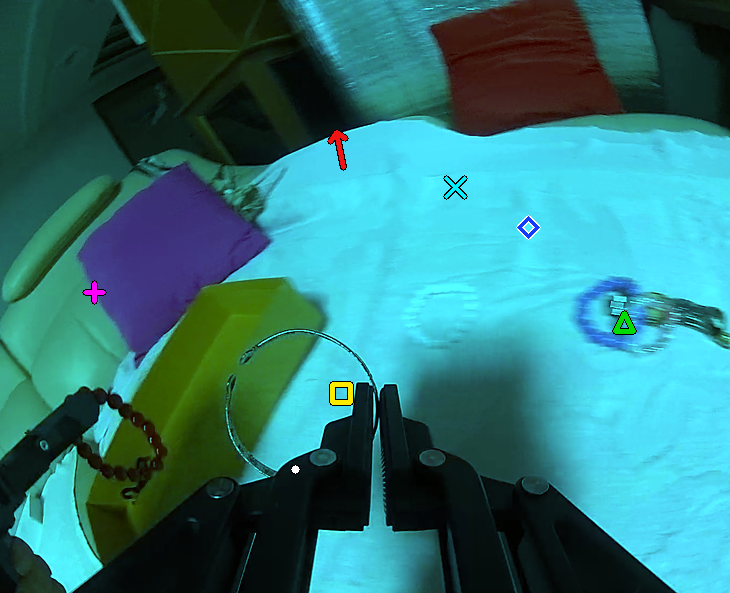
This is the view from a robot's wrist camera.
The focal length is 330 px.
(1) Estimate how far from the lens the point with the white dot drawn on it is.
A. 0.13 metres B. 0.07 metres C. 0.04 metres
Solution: B
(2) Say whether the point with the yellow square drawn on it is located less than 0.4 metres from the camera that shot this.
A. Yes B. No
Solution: A
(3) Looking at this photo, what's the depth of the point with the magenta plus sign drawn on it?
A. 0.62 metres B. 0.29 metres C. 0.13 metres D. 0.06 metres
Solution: A
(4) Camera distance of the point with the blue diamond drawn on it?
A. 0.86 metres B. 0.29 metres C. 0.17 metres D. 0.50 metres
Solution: B
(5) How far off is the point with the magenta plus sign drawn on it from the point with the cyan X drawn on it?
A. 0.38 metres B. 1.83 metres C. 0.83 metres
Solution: C
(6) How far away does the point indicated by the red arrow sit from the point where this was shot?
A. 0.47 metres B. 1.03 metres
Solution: B
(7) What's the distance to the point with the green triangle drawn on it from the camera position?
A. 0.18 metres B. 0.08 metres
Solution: A
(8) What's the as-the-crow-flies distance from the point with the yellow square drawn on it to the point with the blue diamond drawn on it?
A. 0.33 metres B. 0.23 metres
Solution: B
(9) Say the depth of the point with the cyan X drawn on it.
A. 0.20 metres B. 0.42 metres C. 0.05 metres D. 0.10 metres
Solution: B
